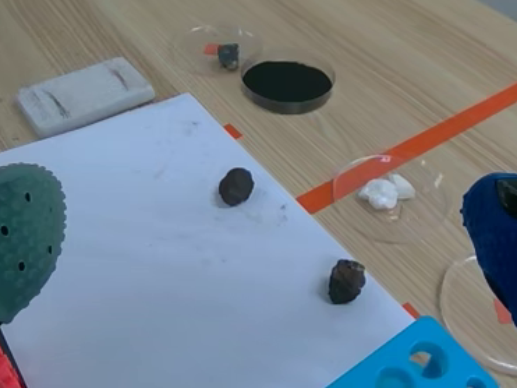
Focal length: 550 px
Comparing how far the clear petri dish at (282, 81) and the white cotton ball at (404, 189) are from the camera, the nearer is the white cotton ball.
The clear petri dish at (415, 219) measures 9.7 cm across.
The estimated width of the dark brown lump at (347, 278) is 2.3 cm.
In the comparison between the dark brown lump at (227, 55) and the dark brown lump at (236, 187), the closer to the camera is the dark brown lump at (236, 187).
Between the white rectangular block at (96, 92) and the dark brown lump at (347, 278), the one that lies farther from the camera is the white rectangular block.
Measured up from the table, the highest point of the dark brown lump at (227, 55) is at 2.0 cm.
